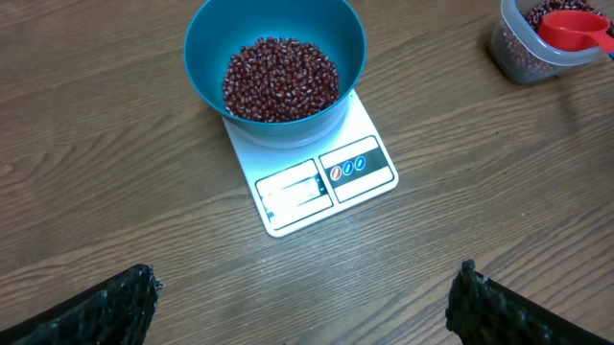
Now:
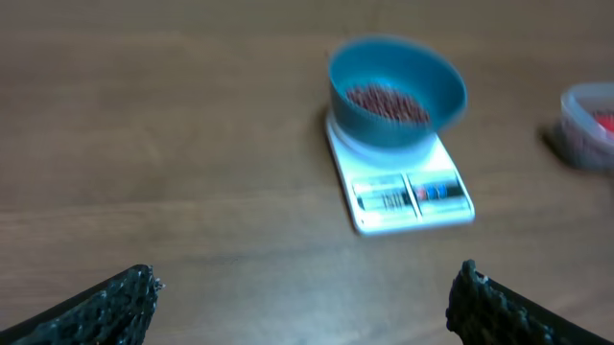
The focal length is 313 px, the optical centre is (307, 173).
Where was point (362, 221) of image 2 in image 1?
[274, 230]
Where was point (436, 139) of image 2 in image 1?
[352, 96]
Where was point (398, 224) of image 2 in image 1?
[314, 219]
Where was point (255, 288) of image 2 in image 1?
[173, 326]
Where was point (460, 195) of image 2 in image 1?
[383, 166]
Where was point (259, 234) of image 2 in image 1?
[167, 264]
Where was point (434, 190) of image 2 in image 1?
[351, 167]
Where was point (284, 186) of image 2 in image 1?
[185, 199]
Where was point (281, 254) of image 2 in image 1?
[194, 281]
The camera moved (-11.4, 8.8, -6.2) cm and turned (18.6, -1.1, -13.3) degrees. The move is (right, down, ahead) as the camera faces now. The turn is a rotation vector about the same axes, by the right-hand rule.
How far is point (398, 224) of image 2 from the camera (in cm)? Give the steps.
Same point in image 1: (314, 219)
Lens distortion: small
With the camera's turn undone = (314, 219) rotated by (-18.6, 1.1, 13.3) degrees = (296, 332)
Shift in y = 332 - 224 = 108 px
Pixels from centre = 332 - 173 = 159 px
Depth = (focal length * move down - pixels from centre * move ahead) / shift = (313 * 8.8 - 159 * (-6.2)) / 108 = (2754.4 - (-985.8)) / 108 = 3740.2 / 108 = 34.6 cm
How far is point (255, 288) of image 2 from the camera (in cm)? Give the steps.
Same point in image 1: (173, 326)
Lens distortion: small
With the camera's turn undone = (173, 326) rotated by (-18.6, 1.1, 13.3) degrees = (98, 431)
Shift in x = 98 - 255 = -157 px
Pixels from centre = 98 - 307 = -209 px
Depth = (focal length * move right - pixels from centre * move ahead) / shift = (313 * (-11.4) - (-209) * (-6.2)) / (-157) = (-3568.2 - 1295.8) / (-157) = -4864 / (-157) = 31.0 cm
